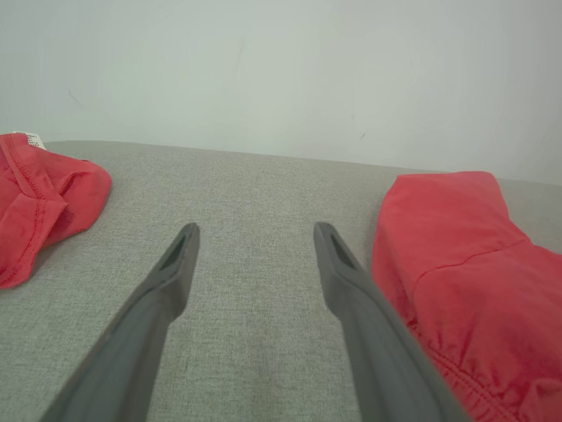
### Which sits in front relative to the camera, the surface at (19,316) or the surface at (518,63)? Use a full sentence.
Between the surface at (19,316) and the surface at (518,63), the lens is nearest to the surface at (19,316).

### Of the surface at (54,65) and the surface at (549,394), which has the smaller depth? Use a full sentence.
Of the surface at (54,65) and the surface at (549,394), the lower depth value goes to the surface at (549,394).

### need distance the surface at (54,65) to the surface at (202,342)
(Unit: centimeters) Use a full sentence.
Taking depth into account, the surface at (54,65) and the surface at (202,342) are 61.3 cm apart.

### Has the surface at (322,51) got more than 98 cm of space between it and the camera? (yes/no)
no

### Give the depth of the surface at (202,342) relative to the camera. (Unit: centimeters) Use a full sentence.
The camera is separated from the surface at (202,342) by 17.2 cm.

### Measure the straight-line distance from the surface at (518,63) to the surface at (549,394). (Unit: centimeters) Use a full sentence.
The distance from the surface at (518,63) to the surface at (549,394) is 67.9 cm.

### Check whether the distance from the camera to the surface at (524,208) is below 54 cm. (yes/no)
yes

